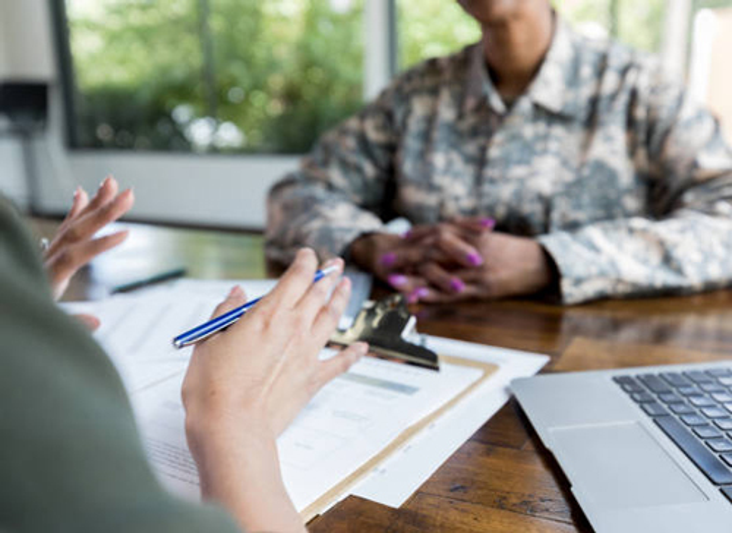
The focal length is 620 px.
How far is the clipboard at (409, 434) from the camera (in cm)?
48.0
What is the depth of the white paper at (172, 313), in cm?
77.6
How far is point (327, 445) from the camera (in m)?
0.50
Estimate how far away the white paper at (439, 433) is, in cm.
50.1
